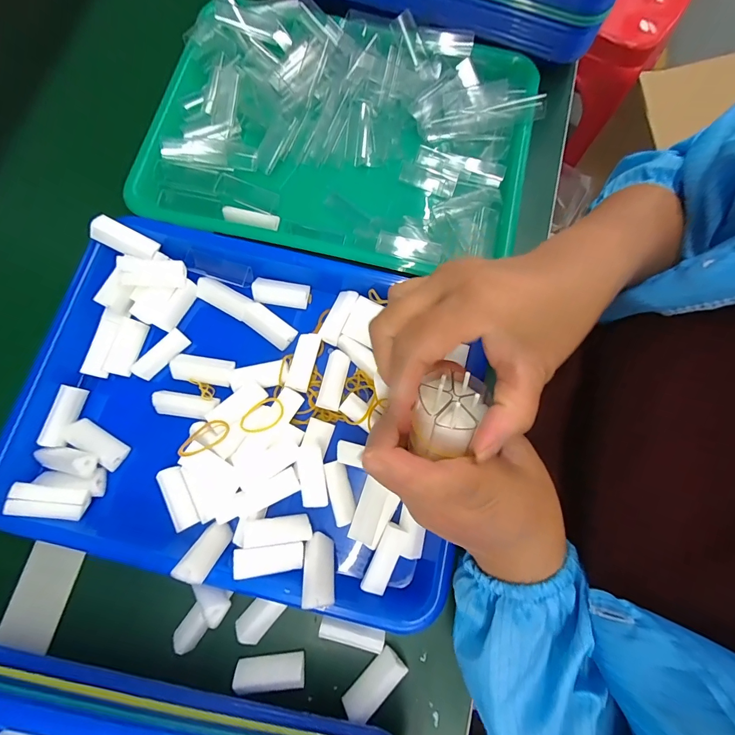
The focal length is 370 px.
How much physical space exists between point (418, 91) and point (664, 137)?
669mm

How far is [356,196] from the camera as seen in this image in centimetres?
34.2

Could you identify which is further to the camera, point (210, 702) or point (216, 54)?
point (216, 54)

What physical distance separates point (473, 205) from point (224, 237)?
21.5 cm

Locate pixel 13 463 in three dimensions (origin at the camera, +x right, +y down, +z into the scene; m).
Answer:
(-0.254, 0.069, 0.274)

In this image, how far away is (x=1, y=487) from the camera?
26.6cm

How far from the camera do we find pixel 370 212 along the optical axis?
1.088ft

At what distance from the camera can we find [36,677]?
0.225 metres

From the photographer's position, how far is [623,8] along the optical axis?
27.92 inches

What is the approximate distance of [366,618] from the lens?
245 mm

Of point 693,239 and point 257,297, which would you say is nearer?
point 693,239

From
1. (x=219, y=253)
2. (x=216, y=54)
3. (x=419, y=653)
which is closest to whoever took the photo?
(x=419, y=653)

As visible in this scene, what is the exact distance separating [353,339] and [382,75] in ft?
0.802

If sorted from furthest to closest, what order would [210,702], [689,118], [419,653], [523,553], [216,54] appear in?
[689,118] → [216,54] → [419,653] → [210,702] → [523,553]

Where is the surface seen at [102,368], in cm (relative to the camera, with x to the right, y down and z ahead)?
(-20.7, 0.0, 29.4)

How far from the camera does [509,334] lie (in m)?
0.168

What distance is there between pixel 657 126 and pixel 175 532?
99.5 cm

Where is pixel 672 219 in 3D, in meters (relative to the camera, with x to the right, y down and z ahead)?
(0.202, -0.098, 0.238)

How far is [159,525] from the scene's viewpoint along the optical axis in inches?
10.75

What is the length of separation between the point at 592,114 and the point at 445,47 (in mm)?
741

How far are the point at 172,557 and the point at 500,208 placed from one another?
1.225 feet

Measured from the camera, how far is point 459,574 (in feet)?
0.783
